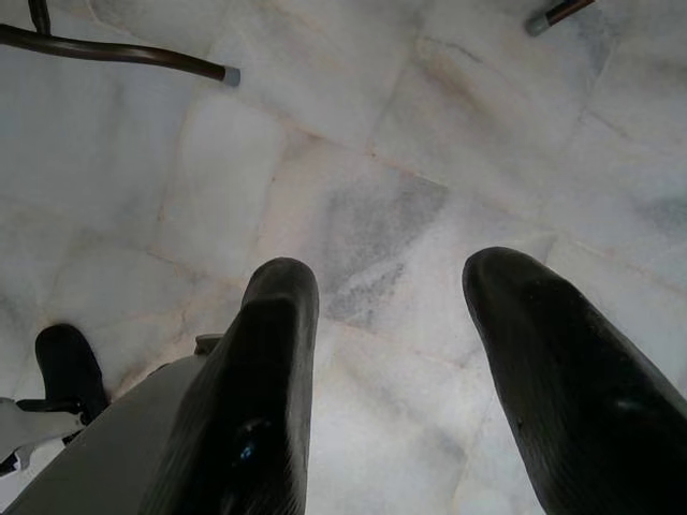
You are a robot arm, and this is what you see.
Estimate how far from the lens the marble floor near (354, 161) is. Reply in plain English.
I'd estimate 64.3 cm.
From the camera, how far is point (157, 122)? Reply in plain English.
It's roughly 63.3 cm from the lens.
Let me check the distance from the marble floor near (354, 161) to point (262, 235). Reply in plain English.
Straight line: 17.6 cm.
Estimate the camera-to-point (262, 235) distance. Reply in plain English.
It's roughly 64.0 cm from the lens.
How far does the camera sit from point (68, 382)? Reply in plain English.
It's 59.5 cm away.
